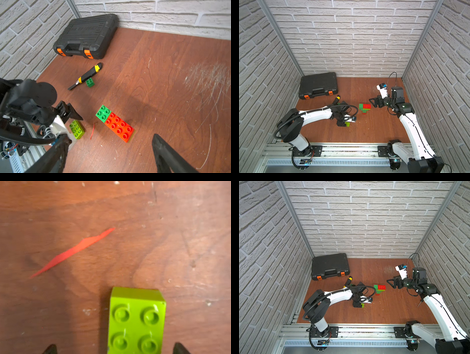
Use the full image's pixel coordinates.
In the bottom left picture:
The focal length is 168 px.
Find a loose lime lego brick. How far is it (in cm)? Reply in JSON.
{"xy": [136, 343], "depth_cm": 9.5}
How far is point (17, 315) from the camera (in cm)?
12.6
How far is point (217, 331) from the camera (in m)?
0.117
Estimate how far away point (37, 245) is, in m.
0.117
